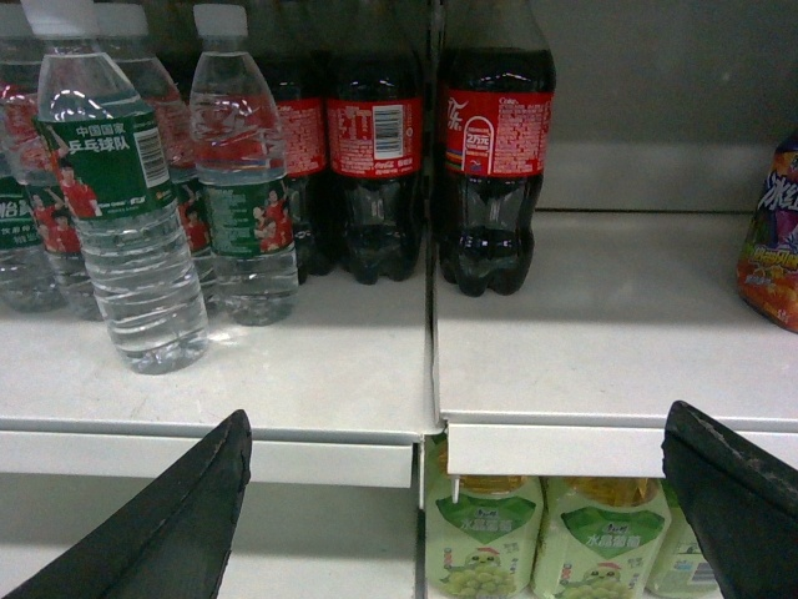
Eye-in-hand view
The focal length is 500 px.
**Question:** teleop check: sideways distance from claw to the red spouted pouch seen at <768, 256>? (Unit: centimeters) Format: JSON Count right as positive.
**Answer:** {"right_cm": 26.6}

**Question:** What's the approach-axis offset to the red spouted pouch seen at <768, 256> from the fingertips? (Unit: centimeters) Format: JSON
**Answer:** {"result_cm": 27.9}

